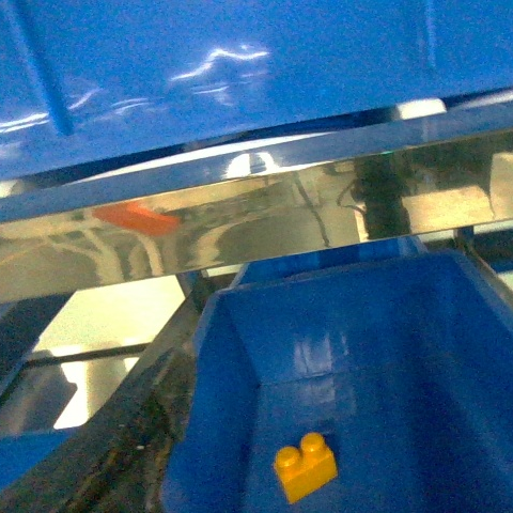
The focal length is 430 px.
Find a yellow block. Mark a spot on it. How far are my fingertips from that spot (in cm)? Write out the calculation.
Where the fingertips would meet: pixel (353, 363), depth ≈ 10.0 cm
Yellow block: pixel (306, 466), depth ≈ 47.1 cm
Ahead = object depth − fingertip depth = 47.1 − 10.0 = 37.1 cm
Right of the fingertips ≈ -1.9 cm
Down from the fingertips ≈ 19.7 cm
Straight-line distance = √(ahead² + right² + down²) = √(37.1² + (-1.9)² + 19.7²) = 42.0 cm
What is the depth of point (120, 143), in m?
0.19
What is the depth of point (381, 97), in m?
0.18
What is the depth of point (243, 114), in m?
0.19
